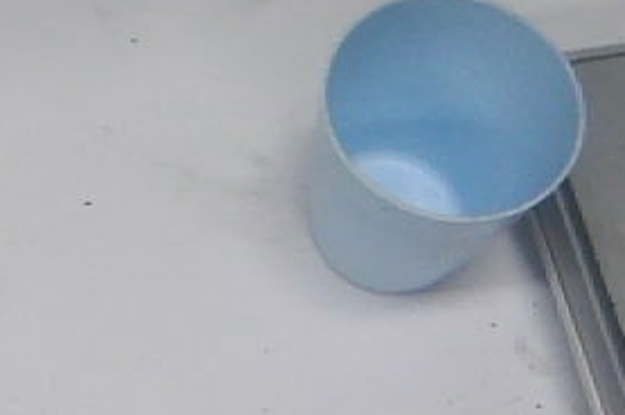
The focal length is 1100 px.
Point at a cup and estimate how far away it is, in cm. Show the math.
Pixel: (452, 125)
Opposite edges: (310, 227), (542, 34)
Size in pixels = sqrt((542 - 310)**2 + (227 - 34)**2) = 302 px
Actual size ~ 9.4 cm
Distance = focal length * actual size / size in pixels = 1100 * 9.4 / 302 = 34.2 cm
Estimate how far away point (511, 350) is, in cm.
37.7
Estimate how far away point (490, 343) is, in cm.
37.8
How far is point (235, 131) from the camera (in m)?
0.404
